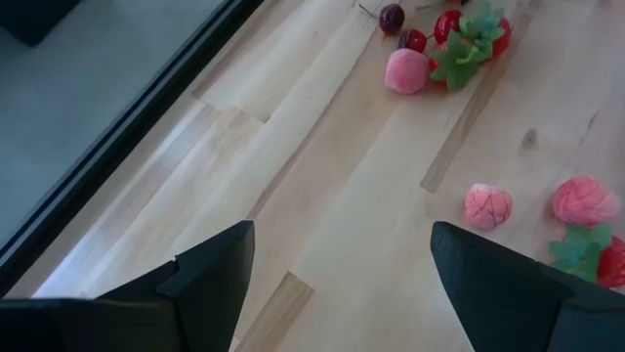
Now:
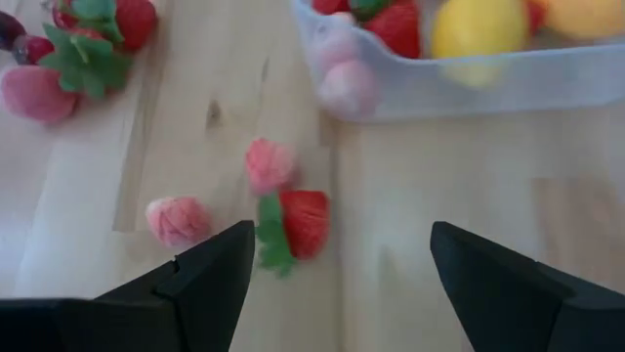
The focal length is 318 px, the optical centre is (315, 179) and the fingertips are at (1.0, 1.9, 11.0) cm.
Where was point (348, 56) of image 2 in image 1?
out of view
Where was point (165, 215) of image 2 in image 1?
[491, 198]
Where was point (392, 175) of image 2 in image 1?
out of view
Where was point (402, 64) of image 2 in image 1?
out of view
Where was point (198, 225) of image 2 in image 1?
[508, 217]
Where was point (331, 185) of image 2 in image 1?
out of view
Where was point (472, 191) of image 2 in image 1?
out of view
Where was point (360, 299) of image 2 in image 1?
out of view
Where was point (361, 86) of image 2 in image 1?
out of view
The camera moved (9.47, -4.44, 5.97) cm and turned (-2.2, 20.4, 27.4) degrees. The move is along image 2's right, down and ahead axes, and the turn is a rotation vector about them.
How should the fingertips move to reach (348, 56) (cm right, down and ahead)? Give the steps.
Same point in image 1: out of view, so can't triangulate
Depth by eye ≈ 16.2 cm
Right of the camera = (x − centre x) × depth ÷ focal length = (348 − 315) × 16.2 ÷ 318 = 1.7 cm
Down from the camera = (y − centre y) × depth ÷ focal length = (56 − 179) × 16.2 ÷ 318 = -6.3 cm
From the fingertips = (right, down, depth) − fingertips = (1.7, -6.3, 16.2) − (1.0, 1.9, 11.0) = (0.7, -8.2, 5.2) cm
Is that point where the fingertips would close? no
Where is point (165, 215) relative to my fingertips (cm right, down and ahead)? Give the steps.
Same point in image 1: (491, 198)
Lens distortion: small
With the camera's turn undone = (491, 198) rotated by (2.2, -20.4, -27.4) degrees = (355, 136)
Parallax in x = 355 − 165 = 190 px
Pixels from centre = 355 − 315 = 40 px
Depth = (focal length × move right − pixels from centre × move ahead) ÷ parallax = (318 × 9.47 − 40 × 5.97) ÷ 190 = (3011.46 − 238.8) ÷ 190 = 2772.66 ÷ 190 = 14.6 cm
Right of the camera = (x − centre x) × depth ÷ focal length = (165 − 315) × 14.6 ÷ 318 = -6.9 cm
Down from the camera = (y − centre y) × depth ÷ focal length = (215 − 179) × 14.6 ÷ 318 = 1.7 cm
From the fingertips = (right, down, depth) − fingertips = (-6.9, 1.7, 14.6) − (1.0, 1.9, 11.0) = (-7.9, -0.2, 3.6) cm
Is that point where the fingertips would close? no
